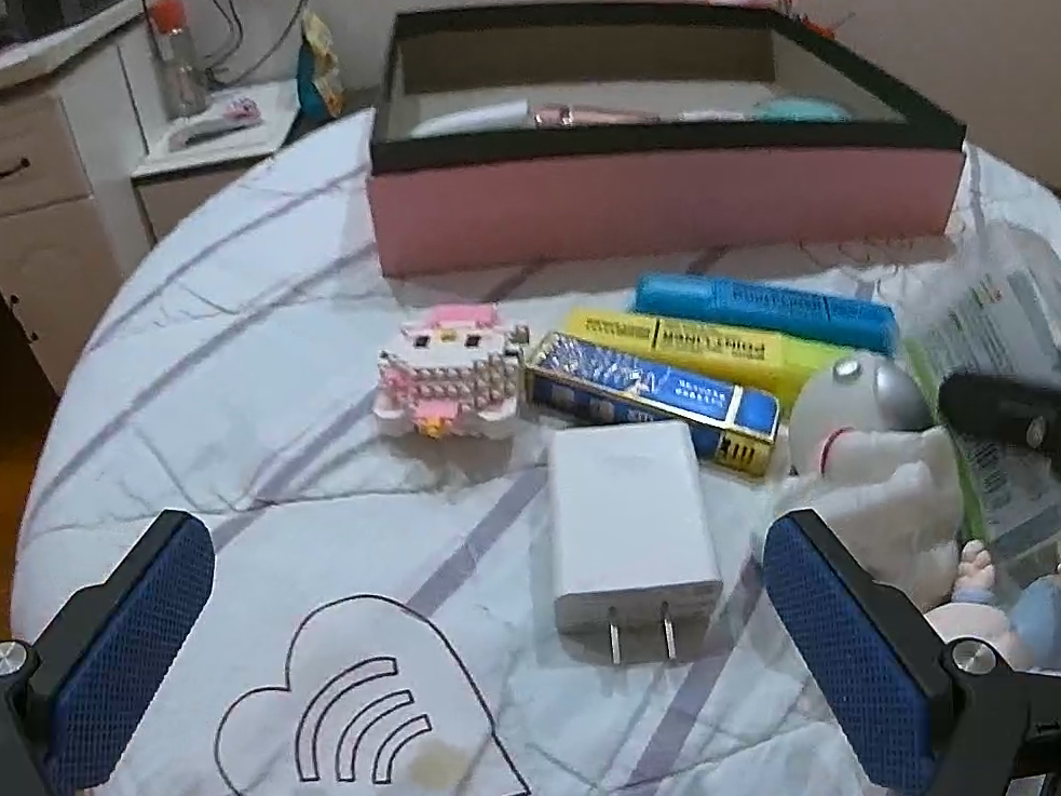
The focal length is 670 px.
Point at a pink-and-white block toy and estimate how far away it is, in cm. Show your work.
Location: (447, 369)
Edges: (378, 365), (520, 375)
Span in pixels = √((520 - 378)² + (375 - 365)²) = 142 px
Physical span ≈ 4.3 cm
Depth = focal length · physical span / span in pixels = 670 · 4.3 / 142 = 20.3 cm
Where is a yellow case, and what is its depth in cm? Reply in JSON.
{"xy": [765, 360], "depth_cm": 20.1}
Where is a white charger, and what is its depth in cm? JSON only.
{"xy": [634, 550], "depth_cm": 14.5}
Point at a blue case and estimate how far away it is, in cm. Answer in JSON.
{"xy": [675, 297], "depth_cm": 22.9}
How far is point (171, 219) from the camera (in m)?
1.145
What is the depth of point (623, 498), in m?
0.156
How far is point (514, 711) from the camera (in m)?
0.131
